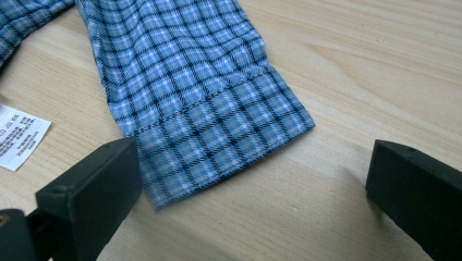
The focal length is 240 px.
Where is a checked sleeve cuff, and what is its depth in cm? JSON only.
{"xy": [229, 141], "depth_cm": 10.1}
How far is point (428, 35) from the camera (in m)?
0.141
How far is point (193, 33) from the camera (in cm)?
12.7
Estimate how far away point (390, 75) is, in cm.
12.7
